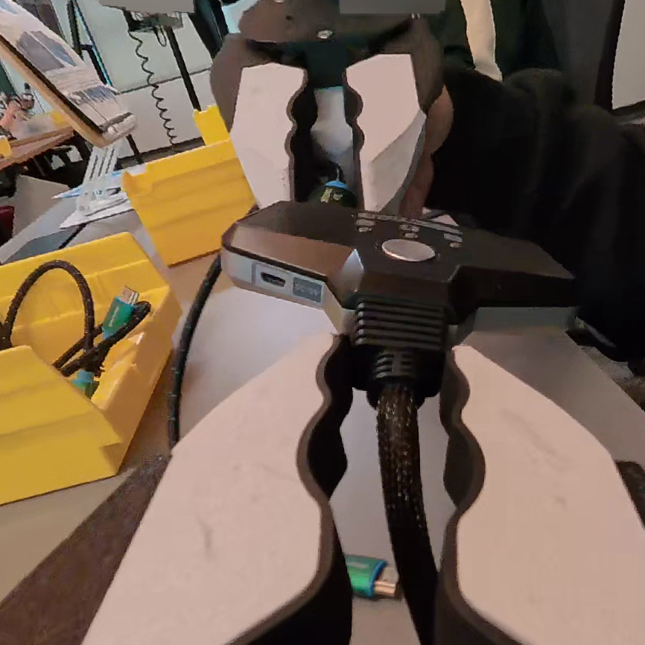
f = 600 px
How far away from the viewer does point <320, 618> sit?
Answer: Roughly 6.7 cm.
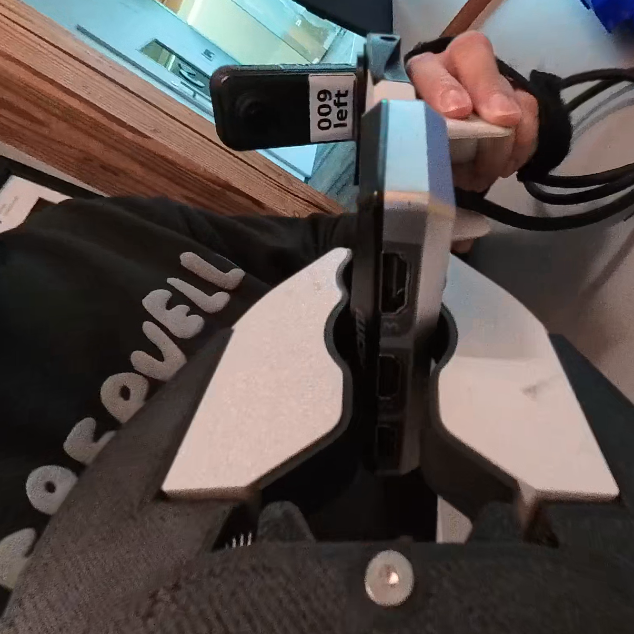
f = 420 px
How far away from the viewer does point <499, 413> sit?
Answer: Roughly 7.2 cm.
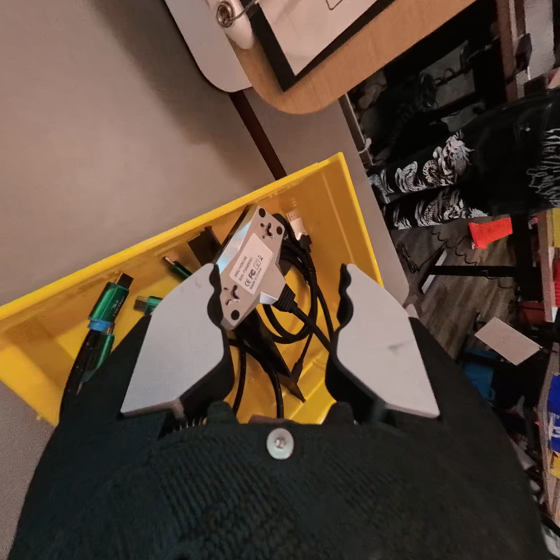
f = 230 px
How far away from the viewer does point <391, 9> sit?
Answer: Roughly 14.2 cm.
